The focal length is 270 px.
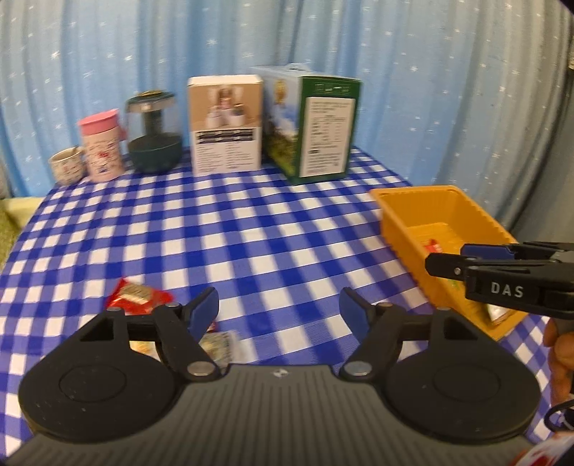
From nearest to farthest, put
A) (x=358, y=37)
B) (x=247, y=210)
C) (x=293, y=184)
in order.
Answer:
(x=247, y=210) < (x=293, y=184) < (x=358, y=37)

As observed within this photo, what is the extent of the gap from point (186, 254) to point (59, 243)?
225 millimetres

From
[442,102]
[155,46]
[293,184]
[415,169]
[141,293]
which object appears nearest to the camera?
[141,293]

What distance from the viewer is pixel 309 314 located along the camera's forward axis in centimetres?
27.8

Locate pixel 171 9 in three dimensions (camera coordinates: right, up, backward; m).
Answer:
(-0.291, 0.585, -0.498)

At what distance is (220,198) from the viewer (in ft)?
1.445

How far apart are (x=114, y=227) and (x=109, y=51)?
596mm

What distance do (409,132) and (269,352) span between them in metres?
0.834

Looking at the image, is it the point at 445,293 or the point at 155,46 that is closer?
the point at 445,293

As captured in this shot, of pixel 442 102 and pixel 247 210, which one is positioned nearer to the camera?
pixel 247 210

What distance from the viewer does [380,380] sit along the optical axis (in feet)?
0.181

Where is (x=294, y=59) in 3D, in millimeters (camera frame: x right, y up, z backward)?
(42, 463, -639)

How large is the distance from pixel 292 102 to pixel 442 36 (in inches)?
26.17

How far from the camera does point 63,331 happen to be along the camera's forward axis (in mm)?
213

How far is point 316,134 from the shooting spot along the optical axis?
0.441 metres

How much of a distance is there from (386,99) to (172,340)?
34.14 inches

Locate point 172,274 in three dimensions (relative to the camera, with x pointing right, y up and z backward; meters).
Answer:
(-0.129, -0.058, -0.303)

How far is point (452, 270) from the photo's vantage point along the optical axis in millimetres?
163

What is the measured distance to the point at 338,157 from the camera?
0.488 meters

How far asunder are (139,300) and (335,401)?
24.5cm

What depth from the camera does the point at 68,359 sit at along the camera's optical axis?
5.0 centimetres

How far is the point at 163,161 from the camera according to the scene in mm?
490

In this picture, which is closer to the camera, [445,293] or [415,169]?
[445,293]
